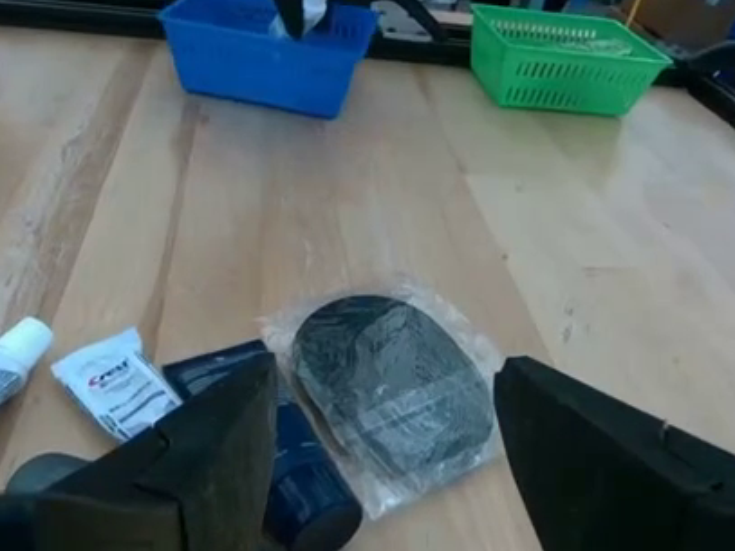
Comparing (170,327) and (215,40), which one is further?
(215,40)

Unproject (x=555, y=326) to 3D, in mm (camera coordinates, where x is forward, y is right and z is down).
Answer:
(309, 95, 26)

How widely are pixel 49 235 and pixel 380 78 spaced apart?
326 mm

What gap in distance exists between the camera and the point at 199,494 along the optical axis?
62mm

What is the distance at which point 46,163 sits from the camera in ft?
1.13

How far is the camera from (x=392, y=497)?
0.713 ft

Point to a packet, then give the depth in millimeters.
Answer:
(390, 378), 255 millimeters

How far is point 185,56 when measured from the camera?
0.42 meters

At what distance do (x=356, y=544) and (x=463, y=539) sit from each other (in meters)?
0.04

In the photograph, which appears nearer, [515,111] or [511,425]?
[511,425]

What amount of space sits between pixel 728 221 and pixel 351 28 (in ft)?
1.08

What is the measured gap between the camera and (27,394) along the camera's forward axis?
22.3 cm

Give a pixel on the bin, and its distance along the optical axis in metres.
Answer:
(268,53), 0.415 metres

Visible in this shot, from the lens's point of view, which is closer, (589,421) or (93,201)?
(589,421)

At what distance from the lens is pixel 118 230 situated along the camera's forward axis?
1.009 feet

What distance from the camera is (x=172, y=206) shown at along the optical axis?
0.33m

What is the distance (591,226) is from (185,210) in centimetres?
25.4

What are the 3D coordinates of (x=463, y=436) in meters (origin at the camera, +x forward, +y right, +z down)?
(0.242, 0.038, 0.065)

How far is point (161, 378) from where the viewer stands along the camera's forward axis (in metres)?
0.22
